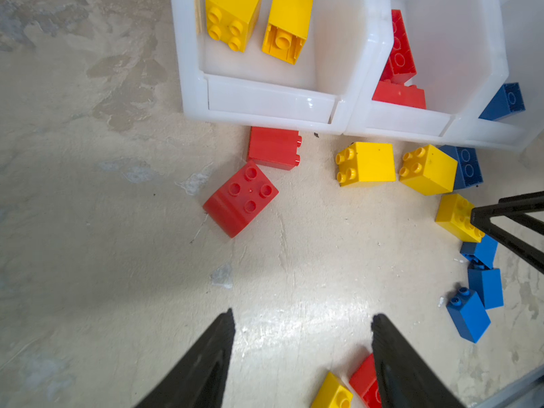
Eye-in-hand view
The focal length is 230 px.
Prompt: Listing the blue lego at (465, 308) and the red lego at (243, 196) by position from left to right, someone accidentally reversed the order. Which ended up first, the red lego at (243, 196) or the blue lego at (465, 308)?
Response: The blue lego.

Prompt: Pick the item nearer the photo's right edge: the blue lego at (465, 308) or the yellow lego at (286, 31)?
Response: The blue lego.

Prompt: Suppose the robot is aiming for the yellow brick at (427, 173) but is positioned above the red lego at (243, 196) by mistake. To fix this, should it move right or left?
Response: Right.

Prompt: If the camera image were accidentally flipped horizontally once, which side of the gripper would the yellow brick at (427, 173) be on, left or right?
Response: Left.

